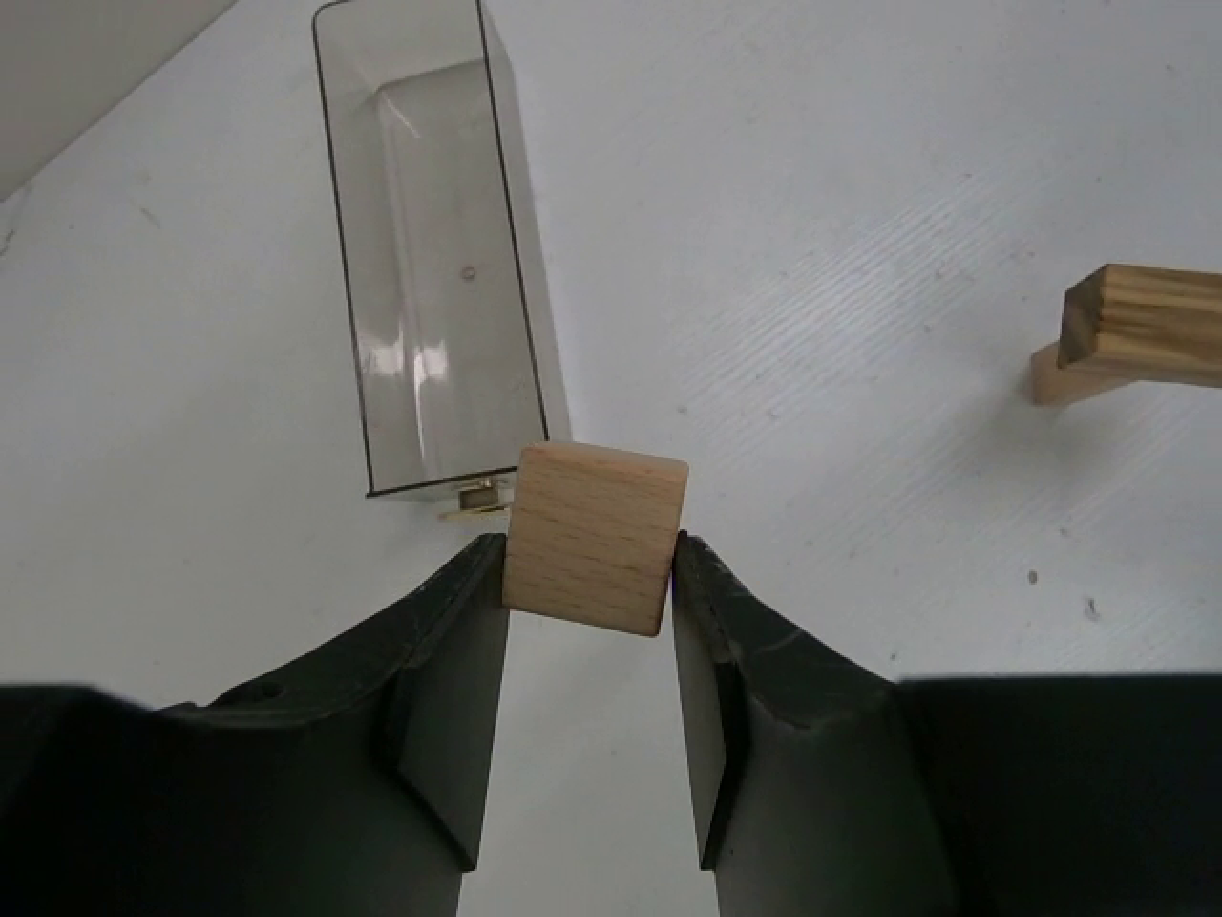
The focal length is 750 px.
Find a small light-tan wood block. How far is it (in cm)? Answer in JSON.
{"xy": [596, 511], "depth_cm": 13.2}
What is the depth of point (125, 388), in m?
0.401
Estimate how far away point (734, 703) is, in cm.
7.1
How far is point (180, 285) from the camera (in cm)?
40.1
